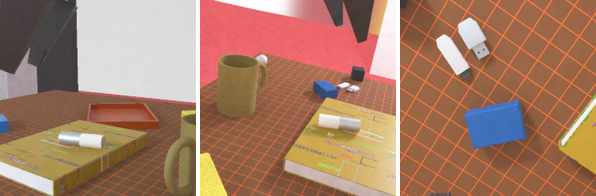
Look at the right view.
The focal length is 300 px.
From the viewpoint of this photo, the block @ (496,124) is 27cm away.
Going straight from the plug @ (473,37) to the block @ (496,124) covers 8cm.
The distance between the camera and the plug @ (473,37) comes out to 27cm.
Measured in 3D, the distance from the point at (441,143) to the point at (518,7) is 15cm.
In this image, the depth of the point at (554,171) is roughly 30cm.
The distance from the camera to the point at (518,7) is 27cm.
